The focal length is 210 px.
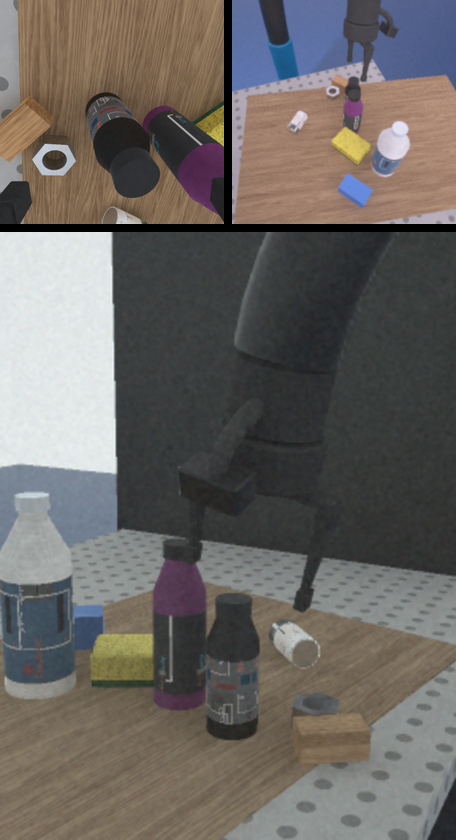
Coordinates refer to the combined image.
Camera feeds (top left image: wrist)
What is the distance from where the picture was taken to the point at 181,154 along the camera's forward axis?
0.559ft

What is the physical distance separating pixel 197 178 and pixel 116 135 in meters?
0.067

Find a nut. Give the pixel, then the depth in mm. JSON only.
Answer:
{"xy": [51, 163], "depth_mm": 233}

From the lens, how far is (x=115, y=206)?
0.954 feet

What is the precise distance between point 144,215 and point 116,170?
225 millimetres

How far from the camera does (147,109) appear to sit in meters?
0.244

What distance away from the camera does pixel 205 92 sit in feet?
0.825

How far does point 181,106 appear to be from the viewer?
25.2 cm

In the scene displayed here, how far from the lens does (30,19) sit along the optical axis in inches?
7.36

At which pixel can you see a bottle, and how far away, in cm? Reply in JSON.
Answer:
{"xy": [121, 146], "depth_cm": 13.8}

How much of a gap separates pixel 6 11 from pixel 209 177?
0.210m

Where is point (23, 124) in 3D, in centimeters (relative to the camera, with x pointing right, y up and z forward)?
(-8.1, -1.2, 19.4)

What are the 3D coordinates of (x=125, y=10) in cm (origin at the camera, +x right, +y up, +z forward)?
(1.3, 9.6, 19.9)

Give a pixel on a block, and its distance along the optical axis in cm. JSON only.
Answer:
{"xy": [18, 129], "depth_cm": 19.5}

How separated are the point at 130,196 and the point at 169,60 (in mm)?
154

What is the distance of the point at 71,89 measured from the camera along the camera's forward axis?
0.217 metres

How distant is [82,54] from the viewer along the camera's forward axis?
20.6cm
